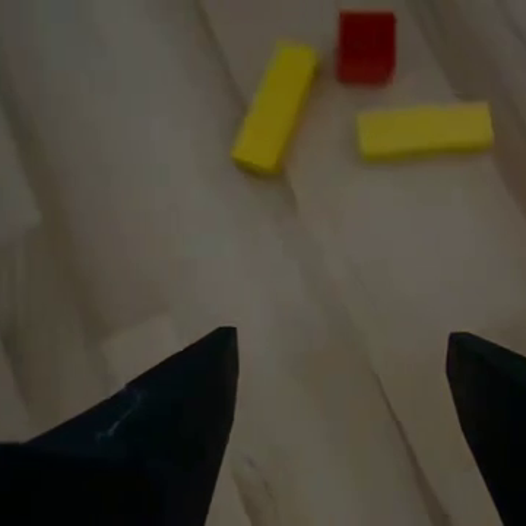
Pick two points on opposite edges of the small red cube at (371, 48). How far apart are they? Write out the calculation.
True span ≈ 3.1 cm
Opposite edges: (338, 48), (395, 48)
Span in pixels = 395 − 338 = 57 px
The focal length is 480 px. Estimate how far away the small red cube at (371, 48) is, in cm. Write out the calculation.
Depth = focal length × true span / span in pixels = 480 × 3.1 / 57 = 26.1 cm
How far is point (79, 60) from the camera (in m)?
0.290
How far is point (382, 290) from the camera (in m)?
0.260
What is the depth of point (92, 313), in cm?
26.6
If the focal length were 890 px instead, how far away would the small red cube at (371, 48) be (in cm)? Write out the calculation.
Depth = focal length × true span / span in pixels = 890 × 3.1 / 57 = 48.4 cm
